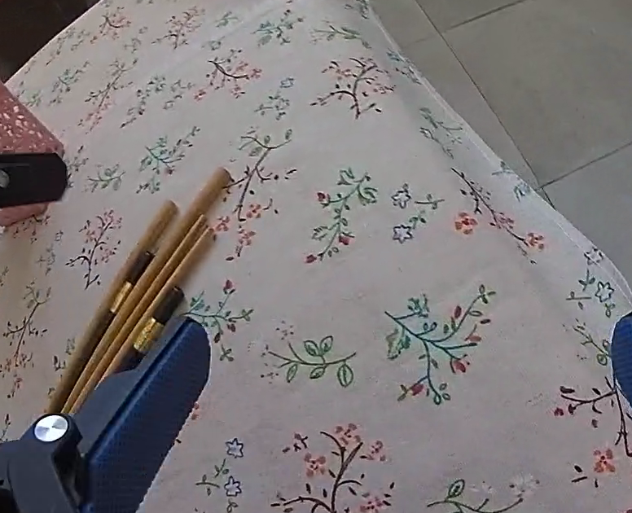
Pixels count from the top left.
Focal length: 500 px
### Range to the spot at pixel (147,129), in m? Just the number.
0.350

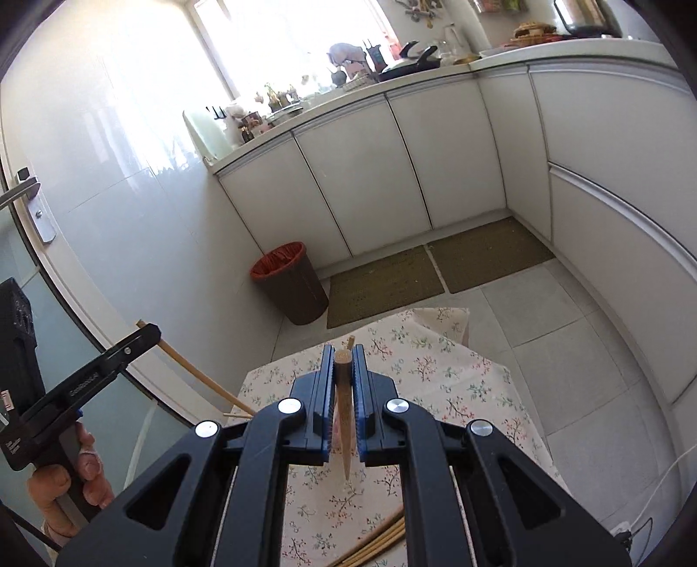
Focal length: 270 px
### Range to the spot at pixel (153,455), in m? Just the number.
0.357

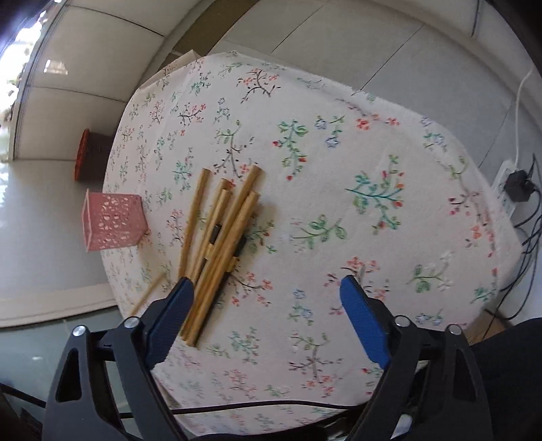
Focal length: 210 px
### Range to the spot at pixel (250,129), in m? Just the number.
0.187

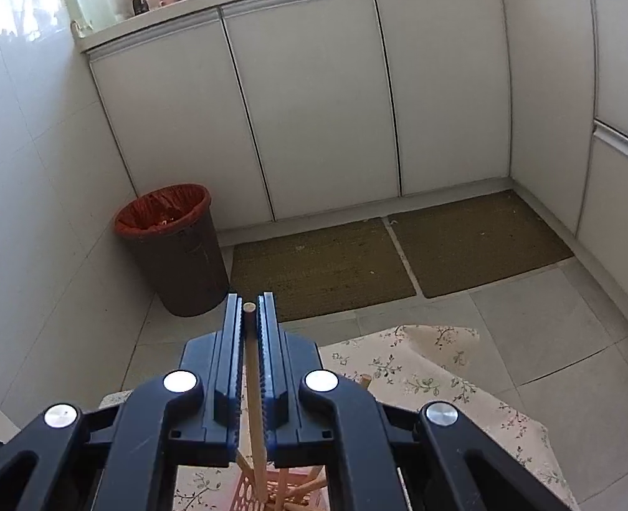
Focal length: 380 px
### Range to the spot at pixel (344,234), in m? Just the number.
1.215

